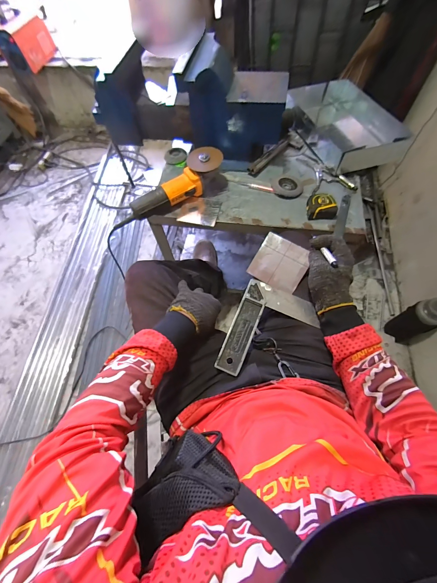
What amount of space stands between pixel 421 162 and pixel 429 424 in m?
1.236

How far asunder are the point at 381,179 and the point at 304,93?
2.751 ft

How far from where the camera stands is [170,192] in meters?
0.689

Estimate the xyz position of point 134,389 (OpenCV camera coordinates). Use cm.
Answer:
(-11.3, 13.1, 33.4)

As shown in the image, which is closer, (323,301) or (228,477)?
(228,477)

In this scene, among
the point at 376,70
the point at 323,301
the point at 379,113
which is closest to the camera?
the point at 323,301

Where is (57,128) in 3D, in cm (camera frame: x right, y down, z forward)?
(-125.3, -126.8, 195.2)

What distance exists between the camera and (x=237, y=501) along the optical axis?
245mm

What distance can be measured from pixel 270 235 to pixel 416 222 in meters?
0.906

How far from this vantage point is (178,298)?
522mm

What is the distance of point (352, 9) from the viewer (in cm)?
123.7

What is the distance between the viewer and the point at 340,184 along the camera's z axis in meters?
0.731

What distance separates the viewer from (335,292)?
1.452 ft

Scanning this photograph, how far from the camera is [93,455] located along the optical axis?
252 millimetres

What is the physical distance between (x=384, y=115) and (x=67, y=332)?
1469 mm

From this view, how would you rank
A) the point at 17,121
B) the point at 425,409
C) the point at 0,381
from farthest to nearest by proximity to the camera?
the point at 17,121 > the point at 0,381 > the point at 425,409

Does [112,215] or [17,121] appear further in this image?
[17,121]

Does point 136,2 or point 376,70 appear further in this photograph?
point 136,2

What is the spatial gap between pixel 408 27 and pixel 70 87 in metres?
1.946

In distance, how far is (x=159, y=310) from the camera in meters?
0.526

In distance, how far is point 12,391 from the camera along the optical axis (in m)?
1.039

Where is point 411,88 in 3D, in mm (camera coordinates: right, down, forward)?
(901, -949, 1170)

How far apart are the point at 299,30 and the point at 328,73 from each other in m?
0.287
